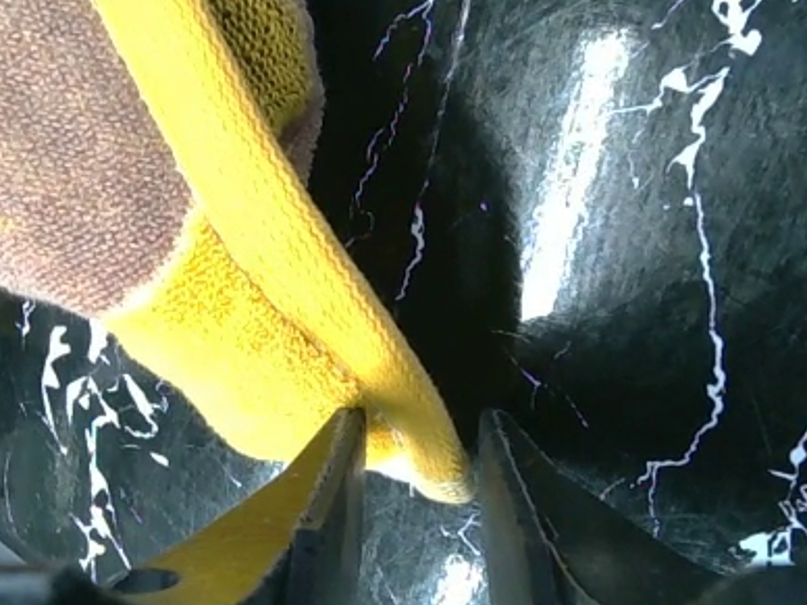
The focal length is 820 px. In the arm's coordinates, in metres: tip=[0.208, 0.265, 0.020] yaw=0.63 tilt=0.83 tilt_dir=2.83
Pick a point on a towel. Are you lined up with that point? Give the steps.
Towel: pixel (40, 77)
Spot straight below the gripper: (420, 430)
Offset right in the picture ≈ -0.038 m
Offset up in the picture ≈ 0.062 m
Picture right, in the arm's axes = (cos(yaw), sin(yaw)) = (cos(0.63), sin(0.63)) = (0.808, 0.589)
Picture up, in the arm's axes = (-sin(yaw), cos(yaw)) = (-0.589, 0.808)
Move = offset right × picture right + offset up × picture up = -0.038 × (0.808, 0.589) + 0.062 × (-0.589, 0.808) = (-0.067, 0.028) m
Goal = tip + move = (0.208, 0.265) + (-0.067, 0.028) = (0.141, 0.293) m
Distance to move = √((-0.067)² + 0.028²) = 0.073 m
Lined up (within 0.02 m)? 0.073 ≥ 0.02, so no
